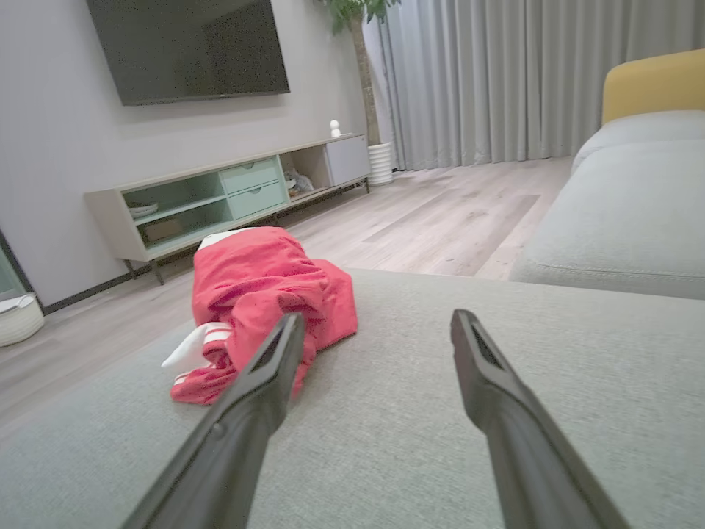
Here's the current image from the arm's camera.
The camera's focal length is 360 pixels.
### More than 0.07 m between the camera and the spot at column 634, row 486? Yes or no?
yes

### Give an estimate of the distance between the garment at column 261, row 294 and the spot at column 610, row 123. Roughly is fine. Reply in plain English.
Around 2.4 m, point to point.

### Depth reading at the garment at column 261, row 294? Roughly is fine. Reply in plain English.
0.3 m or so.

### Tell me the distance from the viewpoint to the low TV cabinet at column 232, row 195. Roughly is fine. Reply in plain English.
The camera is 2.2 m from the low TV cabinet at column 232, row 195.

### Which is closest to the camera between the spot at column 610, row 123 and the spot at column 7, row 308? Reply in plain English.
It's the spot at column 7, row 308.

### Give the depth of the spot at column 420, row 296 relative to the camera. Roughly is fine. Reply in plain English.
Looks like 0.4 m.

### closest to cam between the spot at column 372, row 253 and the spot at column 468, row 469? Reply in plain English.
The nearer one is the spot at column 468, row 469.

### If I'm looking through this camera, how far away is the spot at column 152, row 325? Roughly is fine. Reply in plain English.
Approximately 1.5 m.

